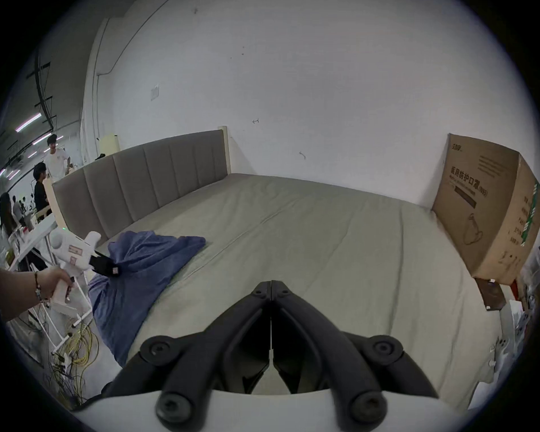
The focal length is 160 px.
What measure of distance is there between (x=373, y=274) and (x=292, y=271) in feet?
0.733

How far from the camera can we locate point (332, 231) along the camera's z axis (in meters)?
0.532

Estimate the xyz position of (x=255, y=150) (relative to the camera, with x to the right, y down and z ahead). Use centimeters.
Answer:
(-10.2, -47.3, 109.3)

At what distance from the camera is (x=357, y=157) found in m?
0.820

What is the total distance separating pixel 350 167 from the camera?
86.4cm

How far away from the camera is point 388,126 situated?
644 mm

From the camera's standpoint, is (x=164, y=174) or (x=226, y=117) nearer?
(x=164, y=174)

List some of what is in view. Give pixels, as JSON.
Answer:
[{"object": "large cardboard box", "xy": [486, 210]}]

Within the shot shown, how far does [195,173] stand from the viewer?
3.042 feet

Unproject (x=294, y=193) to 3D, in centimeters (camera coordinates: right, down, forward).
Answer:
(13.1, -11.9, 83.0)

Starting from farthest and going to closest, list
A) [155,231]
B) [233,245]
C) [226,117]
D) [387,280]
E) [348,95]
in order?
[226,117] > [348,95] > [155,231] > [233,245] > [387,280]

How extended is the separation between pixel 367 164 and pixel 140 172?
48.26 inches

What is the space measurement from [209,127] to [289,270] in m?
1.288

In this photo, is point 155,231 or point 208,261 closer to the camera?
point 208,261

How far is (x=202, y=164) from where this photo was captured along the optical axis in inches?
38.02

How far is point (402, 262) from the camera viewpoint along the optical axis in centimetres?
37.5

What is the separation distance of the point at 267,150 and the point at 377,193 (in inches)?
30.70

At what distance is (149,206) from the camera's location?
2.267 ft
